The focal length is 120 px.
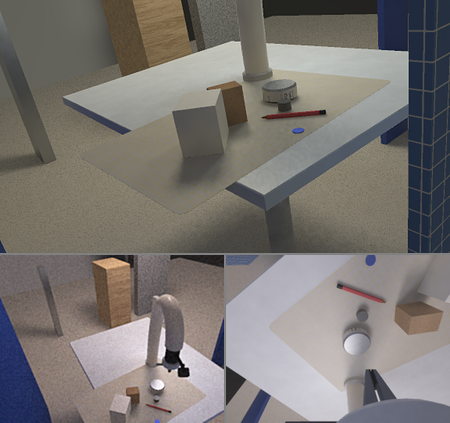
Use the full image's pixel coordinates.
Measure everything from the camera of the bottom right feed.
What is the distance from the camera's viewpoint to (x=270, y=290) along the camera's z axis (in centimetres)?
31.3

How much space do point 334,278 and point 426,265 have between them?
218mm

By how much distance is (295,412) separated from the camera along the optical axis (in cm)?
186.4

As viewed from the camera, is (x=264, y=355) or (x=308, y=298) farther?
(x=264, y=355)

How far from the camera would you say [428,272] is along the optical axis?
0.962 ft

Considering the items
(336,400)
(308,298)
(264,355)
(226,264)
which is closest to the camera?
(308,298)

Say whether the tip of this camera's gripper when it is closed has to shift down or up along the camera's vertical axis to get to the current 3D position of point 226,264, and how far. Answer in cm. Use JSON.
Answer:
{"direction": "up", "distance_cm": 43.8}

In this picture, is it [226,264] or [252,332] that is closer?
[252,332]

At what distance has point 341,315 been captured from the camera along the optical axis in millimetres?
352

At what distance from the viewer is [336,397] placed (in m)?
0.56

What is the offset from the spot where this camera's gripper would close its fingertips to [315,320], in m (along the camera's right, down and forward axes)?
(-0.098, -0.085, 0.243)

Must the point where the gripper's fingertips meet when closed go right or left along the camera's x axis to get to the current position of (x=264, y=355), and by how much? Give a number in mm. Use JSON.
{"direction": "left", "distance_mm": 284}

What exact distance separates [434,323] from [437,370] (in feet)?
1.01

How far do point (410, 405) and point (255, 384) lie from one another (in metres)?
0.61

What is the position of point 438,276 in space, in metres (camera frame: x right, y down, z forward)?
(0.216, -0.135, 0.263)

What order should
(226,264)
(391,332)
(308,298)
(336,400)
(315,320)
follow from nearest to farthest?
(308,298)
(315,320)
(391,332)
(336,400)
(226,264)

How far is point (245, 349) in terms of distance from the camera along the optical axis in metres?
0.41

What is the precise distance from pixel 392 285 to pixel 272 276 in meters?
0.30

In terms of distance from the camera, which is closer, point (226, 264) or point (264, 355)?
point (264, 355)

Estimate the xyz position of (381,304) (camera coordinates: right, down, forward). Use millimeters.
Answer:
(120, -94, 338)

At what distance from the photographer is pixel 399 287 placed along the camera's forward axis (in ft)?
1.03

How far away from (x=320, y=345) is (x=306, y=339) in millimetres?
46

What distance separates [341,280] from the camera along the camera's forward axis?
303 mm

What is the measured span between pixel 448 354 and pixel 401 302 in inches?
11.39

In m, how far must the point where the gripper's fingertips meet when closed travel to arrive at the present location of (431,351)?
0.43

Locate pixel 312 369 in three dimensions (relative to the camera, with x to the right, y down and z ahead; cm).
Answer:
(-9.5, 11.8, 46.5)

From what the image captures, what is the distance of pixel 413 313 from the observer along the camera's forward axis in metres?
0.28
